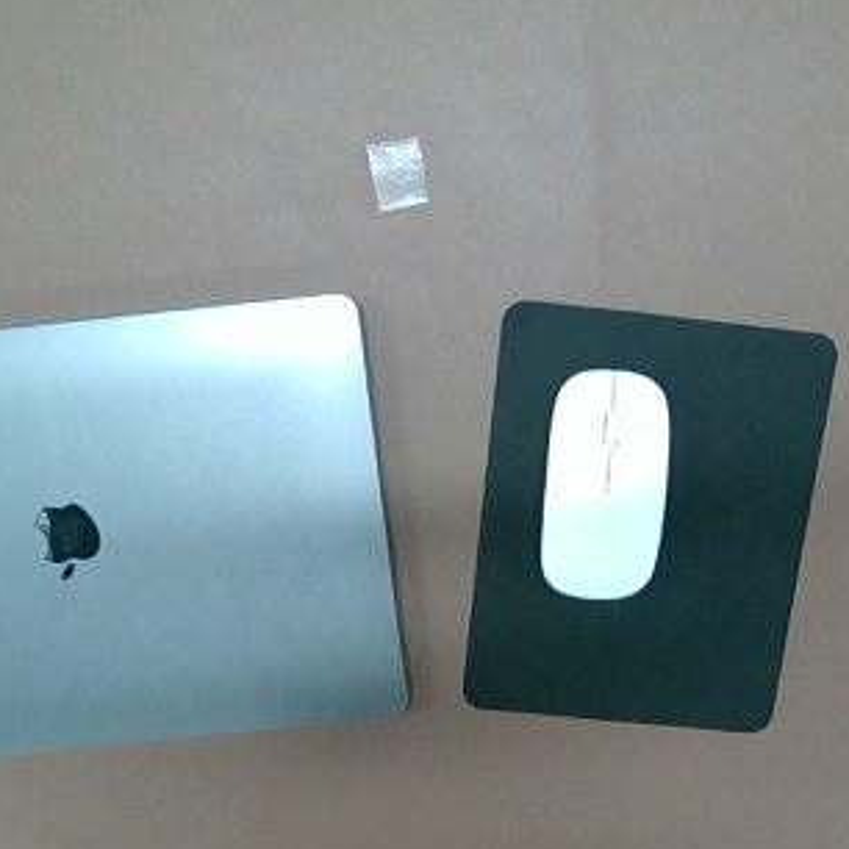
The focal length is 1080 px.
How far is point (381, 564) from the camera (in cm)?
52.9
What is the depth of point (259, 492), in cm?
51.8
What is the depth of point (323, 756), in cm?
56.4
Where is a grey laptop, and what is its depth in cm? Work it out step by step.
Position in the image: (104, 528)
Edges: (41, 325), (85, 744)
Apparent size = sqrt((85 - 41)^2 + (744 - 325)^2) = 421 px
Physical size ≈ 20.9 cm
Distance = focal length * physical size / apparent size = 1080 * 20.9 / 421 = 53.6 cm
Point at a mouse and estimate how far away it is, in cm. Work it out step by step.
Position in the image: (609, 414)
Edges: (598, 600), (613, 370)
Apparent size = sqrt((613 - 598)^2 + (600 - 370)^2) = 230 px
Physical size ≈ 11.5 cm
Distance = focal length * physical size / apparent size = 1080 * 11.5 / 230 = 54.0 cm
